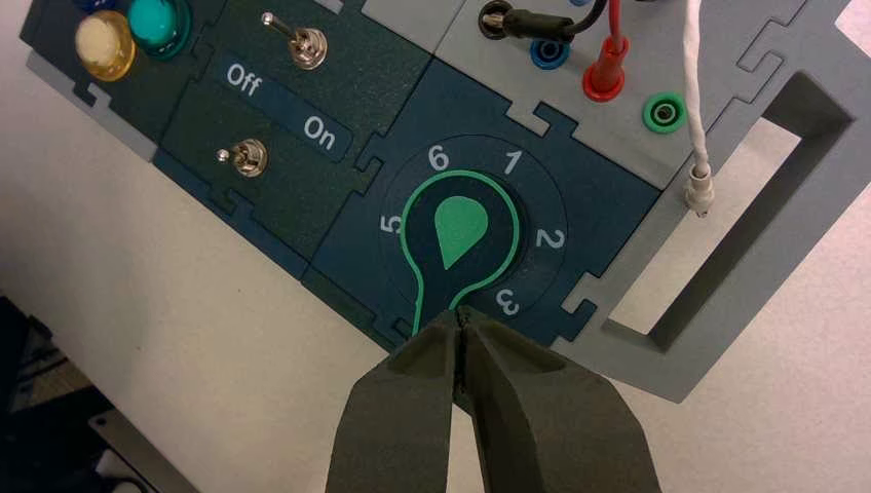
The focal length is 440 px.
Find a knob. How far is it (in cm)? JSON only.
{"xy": [457, 231], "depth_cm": 14.6}
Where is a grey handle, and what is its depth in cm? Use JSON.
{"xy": [764, 220], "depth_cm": 14.6}
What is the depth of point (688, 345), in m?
0.149
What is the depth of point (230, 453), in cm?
30.9
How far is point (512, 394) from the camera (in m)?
0.081
